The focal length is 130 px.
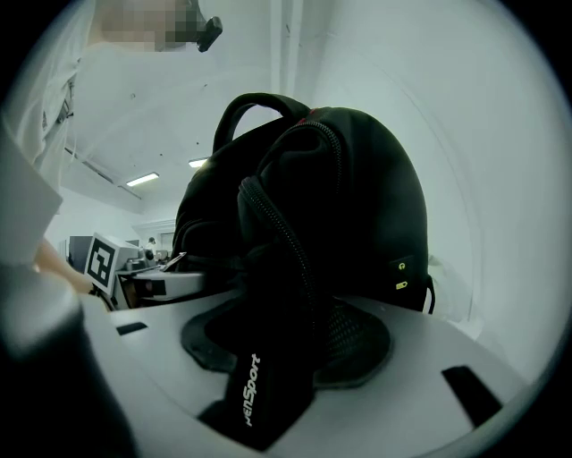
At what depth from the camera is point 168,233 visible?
345.1 cm

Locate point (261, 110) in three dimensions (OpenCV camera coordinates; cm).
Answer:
(-41.7, -195.6, 183.6)

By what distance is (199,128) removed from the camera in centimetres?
192.4

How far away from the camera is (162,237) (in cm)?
346.5

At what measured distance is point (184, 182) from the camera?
2.998m

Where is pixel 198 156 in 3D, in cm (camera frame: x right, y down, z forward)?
(-202.6, -162.0, 260.6)

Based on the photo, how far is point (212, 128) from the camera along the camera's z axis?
200.0 centimetres

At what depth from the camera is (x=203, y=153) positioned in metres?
2.553

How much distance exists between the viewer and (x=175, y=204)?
3120 millimetres

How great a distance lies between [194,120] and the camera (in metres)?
1.726

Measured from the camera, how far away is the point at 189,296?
0.435 ft

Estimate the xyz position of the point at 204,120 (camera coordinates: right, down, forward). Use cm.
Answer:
(-144.0, -187.1, 178.5)
